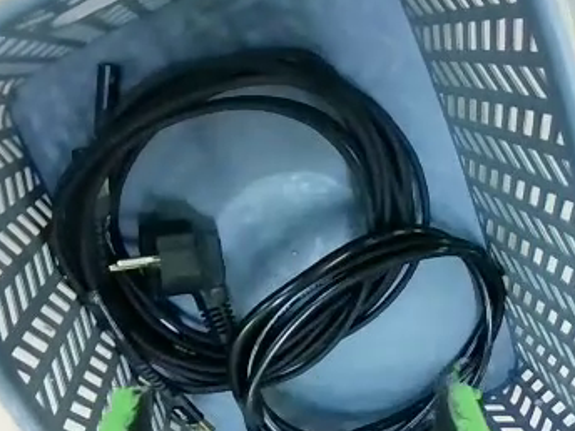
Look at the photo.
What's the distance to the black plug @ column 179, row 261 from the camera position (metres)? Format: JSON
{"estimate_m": 0.279}

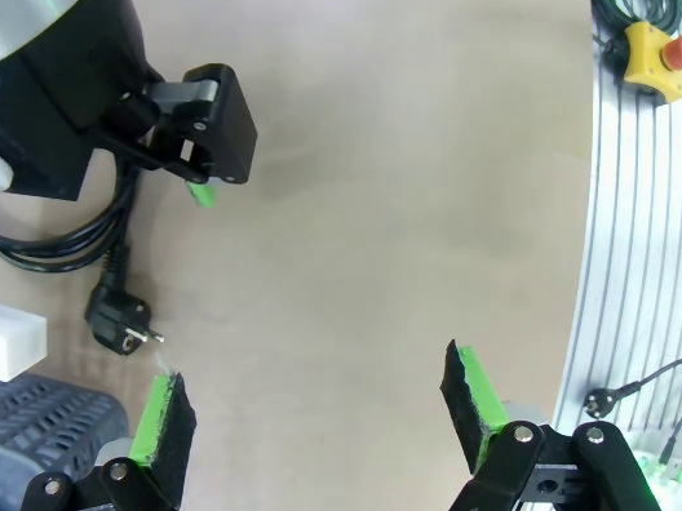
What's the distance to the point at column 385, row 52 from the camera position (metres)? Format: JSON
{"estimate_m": 0.296}

